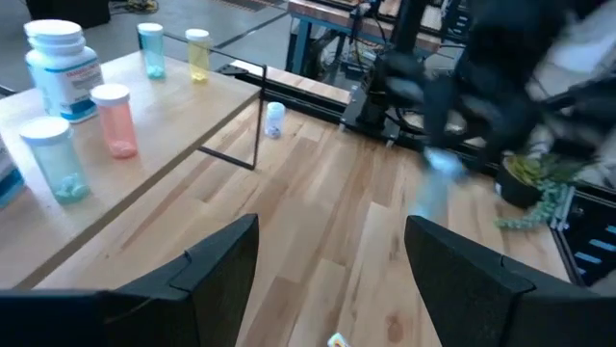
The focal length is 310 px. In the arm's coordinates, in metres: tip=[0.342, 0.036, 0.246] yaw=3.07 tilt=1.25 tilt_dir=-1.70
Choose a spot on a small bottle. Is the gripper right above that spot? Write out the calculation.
Small bottle: pixel (110, 95)
Where the gripper would land: below the picture
Error right in the picture ≈ -0.164 m
Error up in the picture ≈ 0.157 m
Picture right, in the arm's axes = (cos(yaw), sin(yaw)) = (cos(3.07), sin(3.07)) = (-0.997, 0.072)
Picture up, in the arm's axes = (-sin(yaw), cos(yaw)) = (-0.072, -0.997)
Move = error right × picture right + error up × picture up = -0.164 × (-0.997, 0.072) + 0.157 × (-0.072, -0.997) = (0.152, -0.168) m
Target = tip + move = (0.342, 0.036) + (0.152, -0.168) = (0.494, -0.132) m
Length of the move = √(0.152² + (-0.168)²) = 0.227 m
Lined up (within 0.02 m)? 0.227 ≥ 0.02, so no
